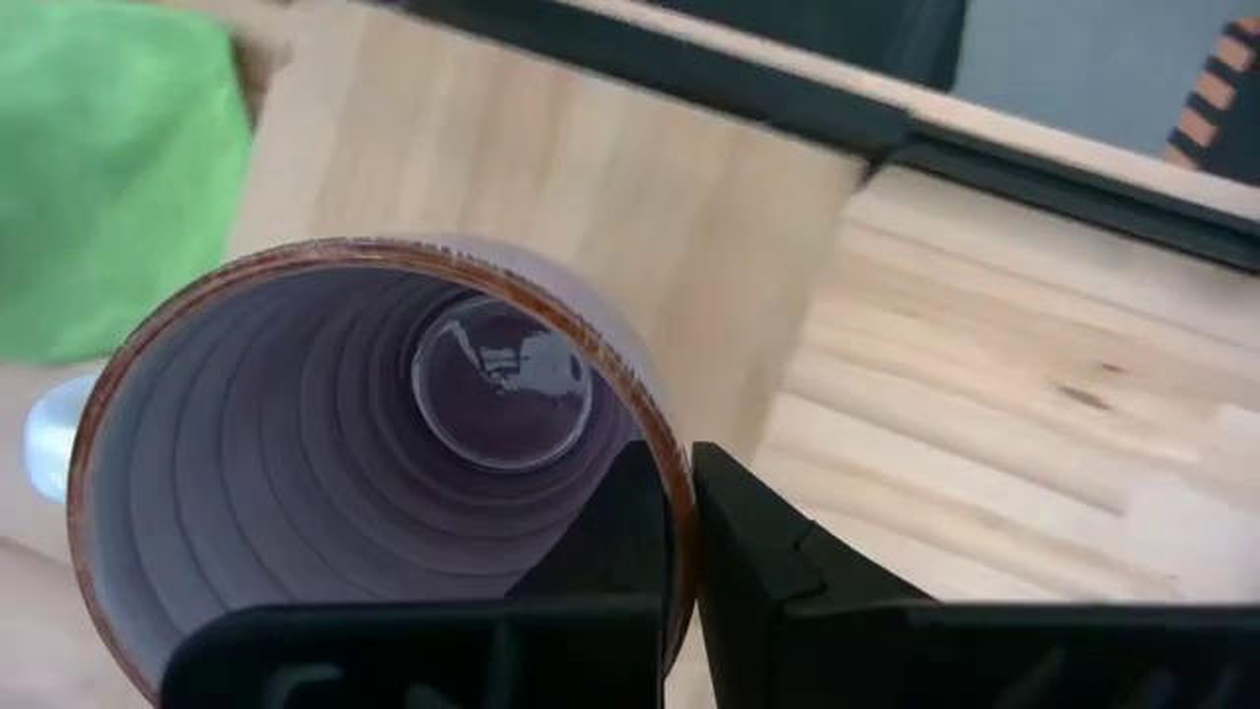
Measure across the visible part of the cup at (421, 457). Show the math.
Physical size: about 9.1 cm
Opposite edges: (69, 481), (678, 441)
Apparent size = sqrt((678 - 69)^2 + (481 - 441)^2) = 610 px
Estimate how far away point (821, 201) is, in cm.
19.7
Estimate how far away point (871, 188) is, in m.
0.336
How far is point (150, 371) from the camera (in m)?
0.095
